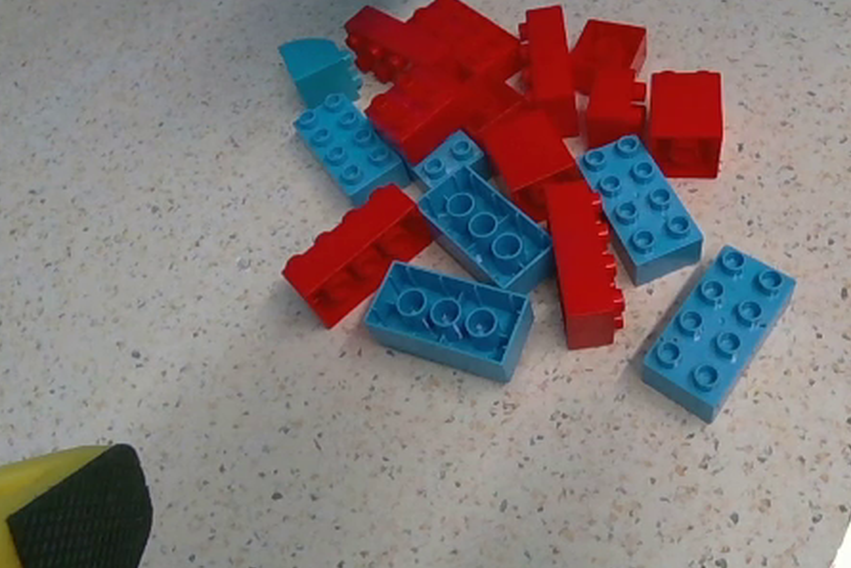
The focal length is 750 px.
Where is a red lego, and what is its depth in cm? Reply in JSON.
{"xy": [335, 274], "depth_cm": 31.8}
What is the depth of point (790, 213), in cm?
33.0
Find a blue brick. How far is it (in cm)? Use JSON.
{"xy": [735, 303], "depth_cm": 29.2}
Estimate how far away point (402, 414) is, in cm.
30.9
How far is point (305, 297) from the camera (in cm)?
31.5
